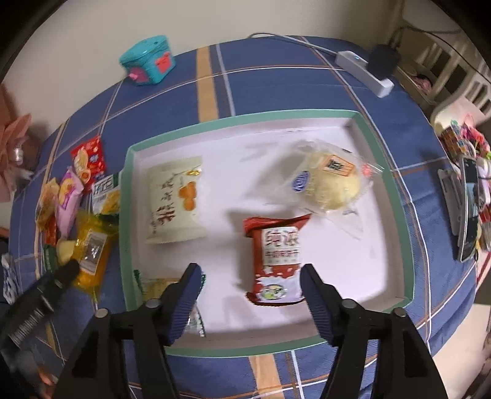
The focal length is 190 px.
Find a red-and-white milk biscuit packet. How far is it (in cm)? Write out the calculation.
Pixel: (275, 237)
Edges: (277, 218), (280, 305)
Apparent size = √((280 − 277)² + (305 − 218)²) = 87 px
Physical size ≈ 7.3 cm
Distance from the camera = focal length × physical size ÷ apparent size = 190 × 7.3 ÷ 87 = 15.9 cm
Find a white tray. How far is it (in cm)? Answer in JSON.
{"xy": [370, 270], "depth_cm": 16.3}
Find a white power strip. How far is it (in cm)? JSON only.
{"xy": [364, 76], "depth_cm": 21.9}
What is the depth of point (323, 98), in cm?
22.0
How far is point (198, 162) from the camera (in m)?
0.192
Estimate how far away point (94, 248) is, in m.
0.153
